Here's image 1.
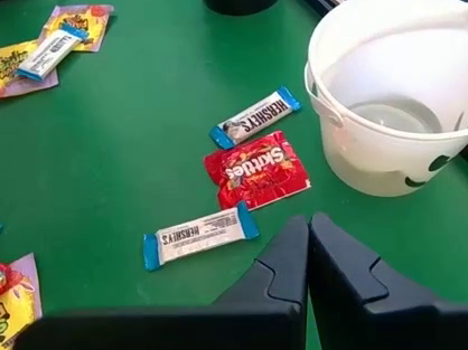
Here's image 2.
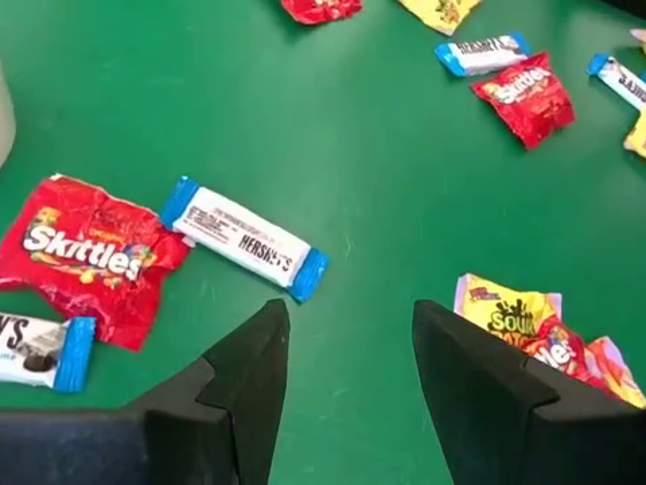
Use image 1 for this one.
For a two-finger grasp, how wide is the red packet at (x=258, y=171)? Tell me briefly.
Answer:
roughly 7.9 centimetres
